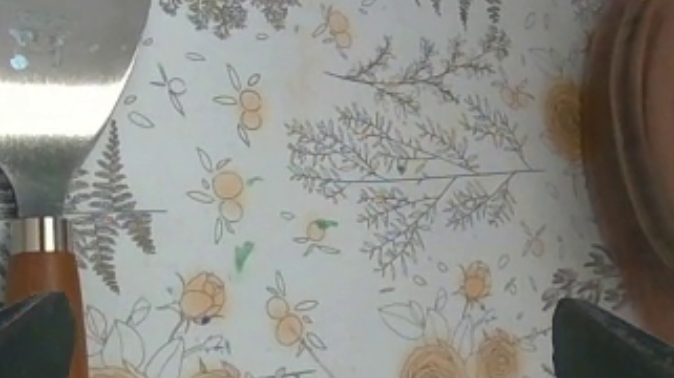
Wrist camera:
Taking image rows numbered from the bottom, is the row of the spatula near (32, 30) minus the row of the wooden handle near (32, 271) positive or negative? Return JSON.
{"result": "positive"}
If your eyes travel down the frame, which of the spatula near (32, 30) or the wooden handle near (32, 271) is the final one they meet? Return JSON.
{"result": "the wooden handle"}
